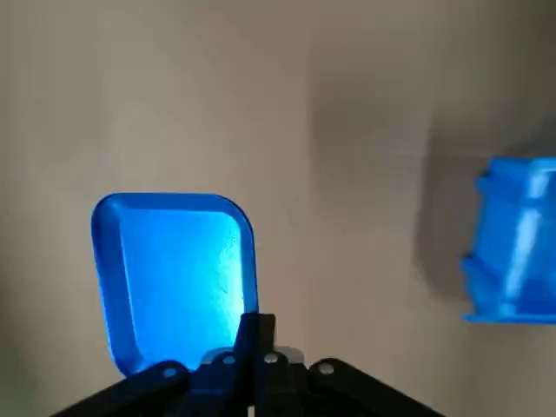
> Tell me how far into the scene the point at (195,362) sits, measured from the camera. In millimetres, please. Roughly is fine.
The depth is 186 millimeters.
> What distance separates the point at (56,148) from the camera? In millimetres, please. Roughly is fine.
Close to 351 millimeters.
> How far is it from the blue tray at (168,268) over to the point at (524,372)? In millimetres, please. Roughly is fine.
Roughly 449 millimeters.
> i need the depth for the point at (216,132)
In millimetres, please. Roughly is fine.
337 millimeters.
